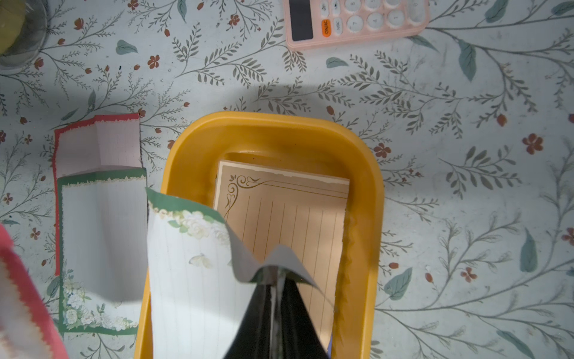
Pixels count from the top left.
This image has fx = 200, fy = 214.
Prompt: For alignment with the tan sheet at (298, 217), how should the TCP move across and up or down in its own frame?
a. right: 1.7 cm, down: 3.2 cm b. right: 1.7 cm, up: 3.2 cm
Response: a.

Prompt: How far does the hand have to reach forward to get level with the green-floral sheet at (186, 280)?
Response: 1.4 cm.

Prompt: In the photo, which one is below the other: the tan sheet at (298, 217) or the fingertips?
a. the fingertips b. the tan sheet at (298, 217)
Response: a.

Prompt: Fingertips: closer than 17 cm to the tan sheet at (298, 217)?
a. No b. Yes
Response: b.

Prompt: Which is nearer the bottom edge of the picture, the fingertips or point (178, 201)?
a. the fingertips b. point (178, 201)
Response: a.

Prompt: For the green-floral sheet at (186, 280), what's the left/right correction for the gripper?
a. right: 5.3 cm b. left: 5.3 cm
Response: b.

